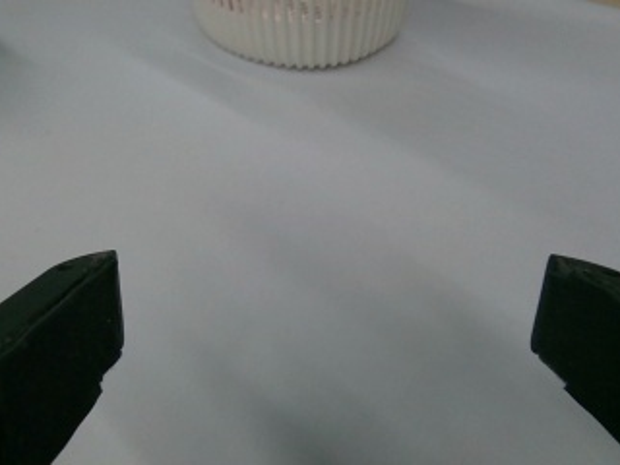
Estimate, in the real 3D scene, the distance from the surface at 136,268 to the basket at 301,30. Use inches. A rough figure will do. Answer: 6 inches
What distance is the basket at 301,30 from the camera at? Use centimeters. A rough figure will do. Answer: 24 centimeters
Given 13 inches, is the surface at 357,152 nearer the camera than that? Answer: yes
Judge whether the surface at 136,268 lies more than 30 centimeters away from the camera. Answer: no
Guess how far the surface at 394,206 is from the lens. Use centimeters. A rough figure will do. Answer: 19 centimeters
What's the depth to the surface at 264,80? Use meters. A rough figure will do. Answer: 0.26 meters
